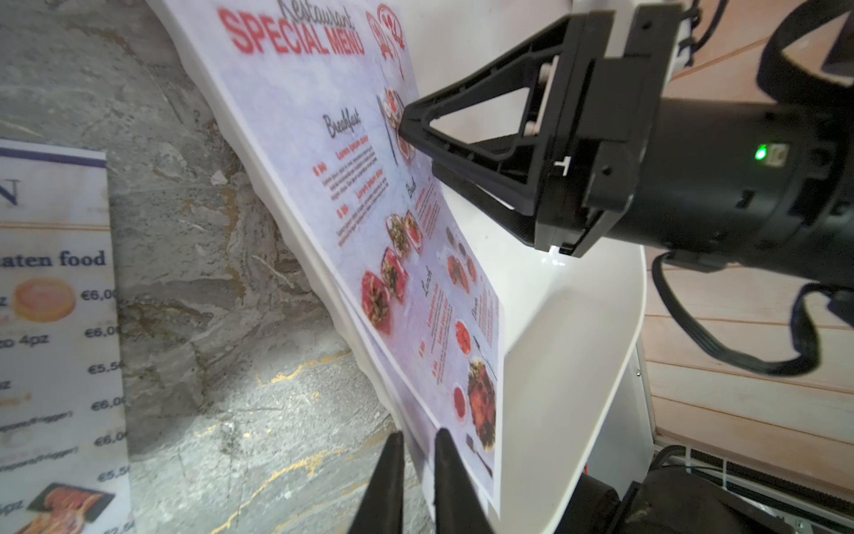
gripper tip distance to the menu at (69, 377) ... 12 cm
